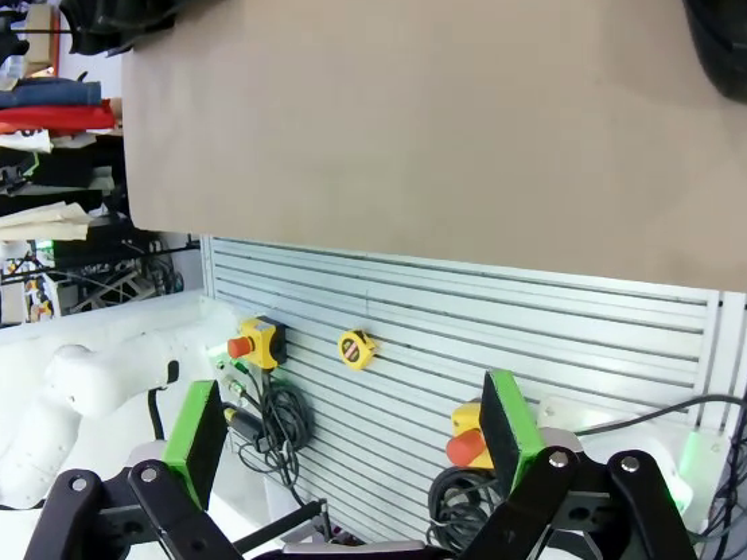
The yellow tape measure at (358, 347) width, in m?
That'd be about 0.06 meters.

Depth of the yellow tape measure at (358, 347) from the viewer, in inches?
It's 29 inches away.

